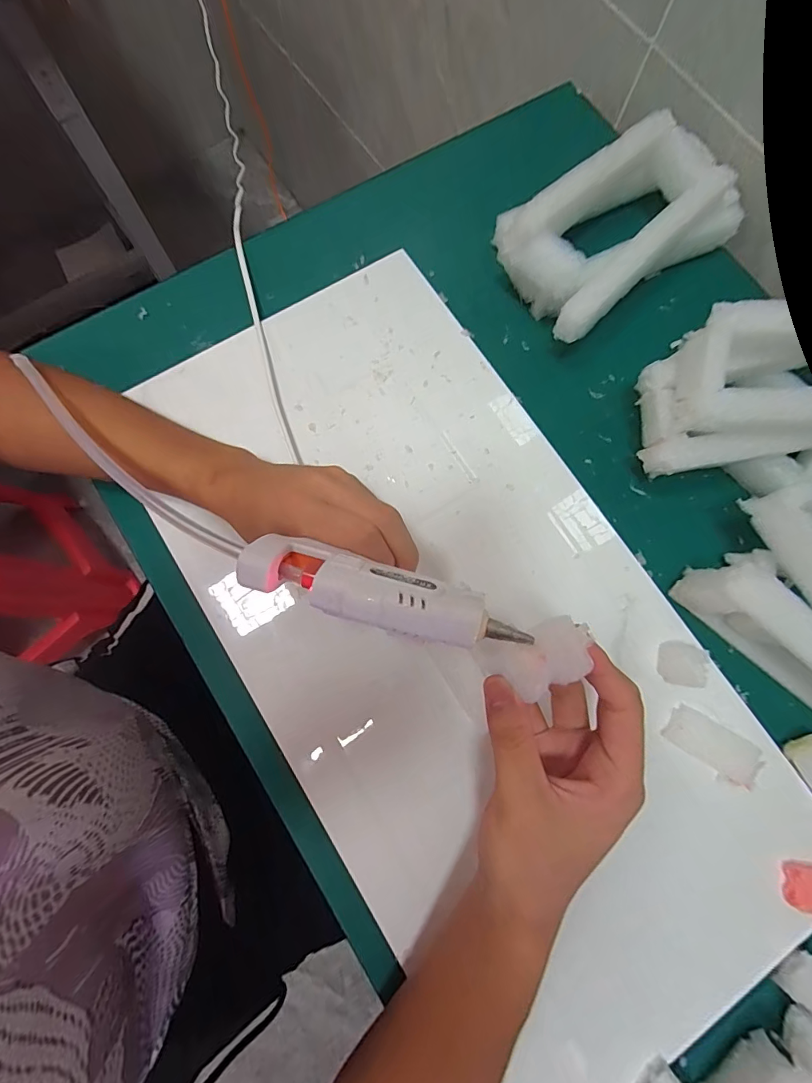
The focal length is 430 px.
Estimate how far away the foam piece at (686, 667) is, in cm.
31.5
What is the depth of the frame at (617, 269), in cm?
37.4
